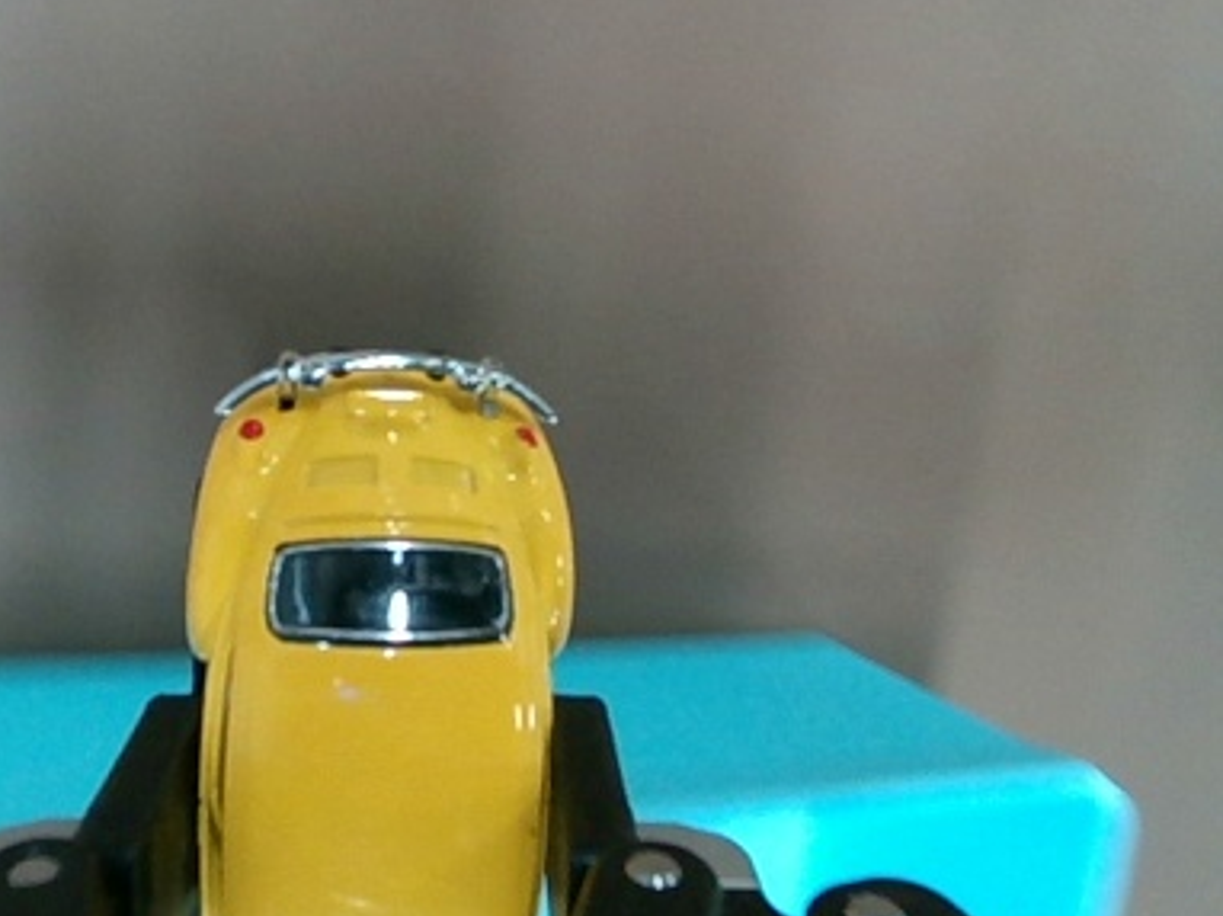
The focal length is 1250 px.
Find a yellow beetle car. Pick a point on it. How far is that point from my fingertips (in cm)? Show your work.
Where the fingertips would meet: pixel (373, 765), depth ≈ 16.4 cm
Yellow beetle car: pixel (382, 523), depth ≈ 13.9 cm
Ahead = object depth - fingertip depth = 13.9 - 16.4 = -2.5 cm
Right of the fingertips ≈ 0.3 cm
Down from the fingertips ≈ -3.7 cm
Total distance = √(ahead² + right² + down²) = √((-2.5)² + 0.3² + (-3.7)²) = 4.5 cm
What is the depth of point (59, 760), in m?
0.255
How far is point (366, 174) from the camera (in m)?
0.313
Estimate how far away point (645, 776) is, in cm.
27.2
